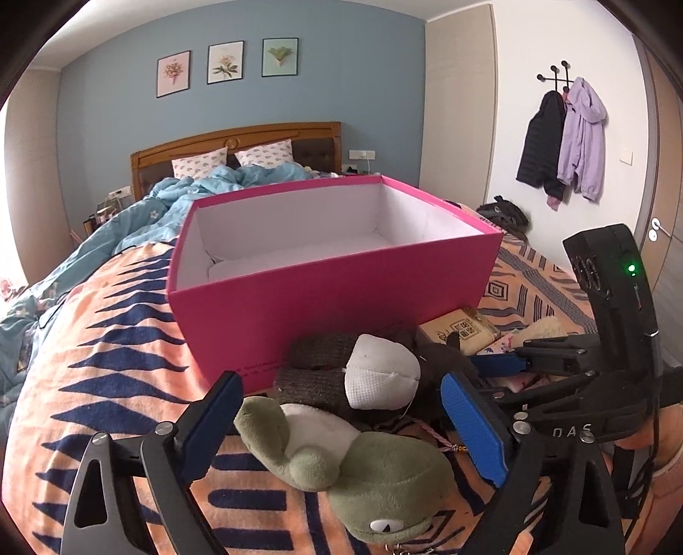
- Verify: the point at column 552, row 335 has smaller depth from the camera than the white belly located at column 322, row 428.
- no
- Quick one: depth of the point at column 471, row 150? Answer in a sentence.
- The depth is 163.7 centimetres.
- What is the depth value of the point at column 169, row 158? Answer in a sentence.
- I'd estimate 150.1 centimetres.
- More than 220 centimetres between the camera and the point at column 526, row 198?
- no
- Checking: how far is the point at column 480, row 191 from my camera right now? Answer in a sentence.
- It's roughly 170.3 centimetres from the lens.
- what's the real distance the white belly located at column 322, row 428 to the point at column 147, row 426
Tell me briefly.
- 15.5 centimetres
- Check: the point at column 508, row 257 nearer than 20 centimetres to camera?
- no
- What is the depth value of the point at column 147, row 426? Tell me briefly.
- Around 15.2 centimetres.
